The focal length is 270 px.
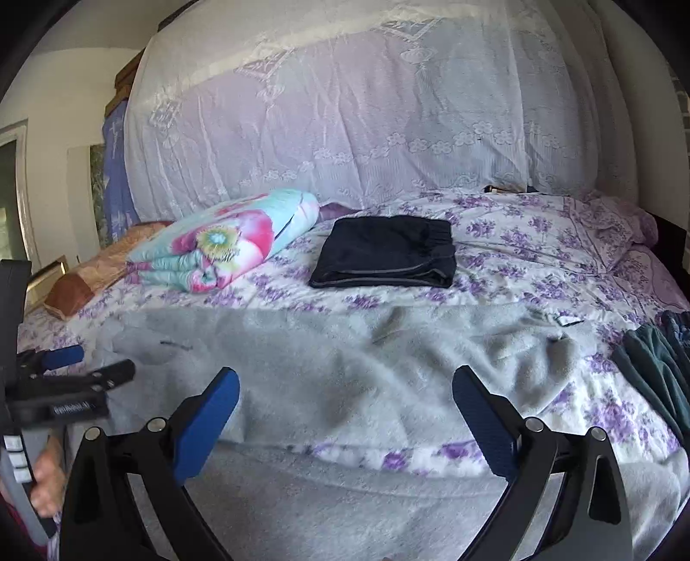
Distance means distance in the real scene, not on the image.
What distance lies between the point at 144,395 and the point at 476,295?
459 millimetres

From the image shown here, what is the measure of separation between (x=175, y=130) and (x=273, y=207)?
0.613 metres

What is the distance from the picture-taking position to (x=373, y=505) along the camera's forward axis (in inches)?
5.46

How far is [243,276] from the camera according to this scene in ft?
1.601

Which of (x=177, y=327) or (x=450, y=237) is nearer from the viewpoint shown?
(x=177, y=327)

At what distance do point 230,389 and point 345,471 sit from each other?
0.123 m

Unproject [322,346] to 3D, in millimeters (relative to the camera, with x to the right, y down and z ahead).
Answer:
(-25, 54, 275)

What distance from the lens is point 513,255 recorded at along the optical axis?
1.515 ft

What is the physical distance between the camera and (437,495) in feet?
0.453

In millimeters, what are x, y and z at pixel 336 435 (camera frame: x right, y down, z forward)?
(-7, 101, 172)

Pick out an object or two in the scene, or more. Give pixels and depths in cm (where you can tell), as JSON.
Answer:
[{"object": "orange pillow", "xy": [86, 276]}, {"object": "folded dark navy garment", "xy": [384, 253], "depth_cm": 47.6}, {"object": "purple-flowered bedsheet", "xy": [539, 242], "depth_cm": 46.5}, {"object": "folded floral blanket", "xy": [224, 242], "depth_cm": 45.0}]

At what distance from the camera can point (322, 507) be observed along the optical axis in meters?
0.139

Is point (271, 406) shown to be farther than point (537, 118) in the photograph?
No

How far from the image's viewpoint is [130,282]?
1.774ft

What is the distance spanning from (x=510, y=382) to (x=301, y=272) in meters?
0.425

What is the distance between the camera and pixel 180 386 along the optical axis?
21.2 cm

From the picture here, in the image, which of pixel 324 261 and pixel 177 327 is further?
pixel 324 261

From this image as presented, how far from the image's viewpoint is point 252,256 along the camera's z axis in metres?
0.502
